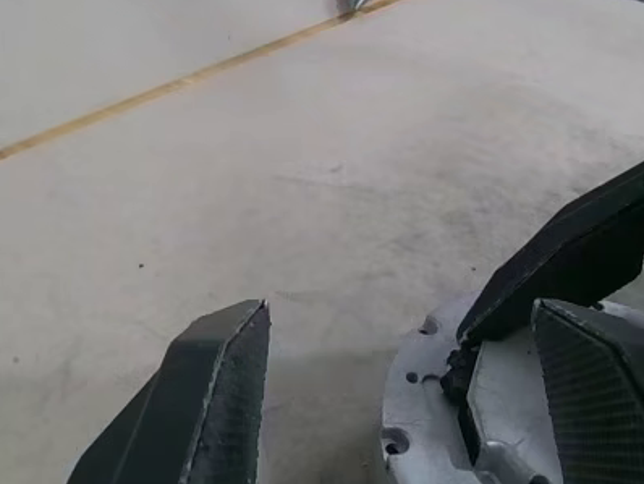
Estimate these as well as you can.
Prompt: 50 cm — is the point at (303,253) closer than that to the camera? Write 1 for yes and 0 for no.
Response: 1

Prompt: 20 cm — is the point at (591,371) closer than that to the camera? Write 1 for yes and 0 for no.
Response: 1

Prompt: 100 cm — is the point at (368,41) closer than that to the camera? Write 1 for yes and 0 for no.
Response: 1

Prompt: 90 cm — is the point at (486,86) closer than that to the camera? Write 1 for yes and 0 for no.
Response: 1

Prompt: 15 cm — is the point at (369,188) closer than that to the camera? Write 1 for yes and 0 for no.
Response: 0

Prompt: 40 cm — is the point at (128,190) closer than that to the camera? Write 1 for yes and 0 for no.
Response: 1

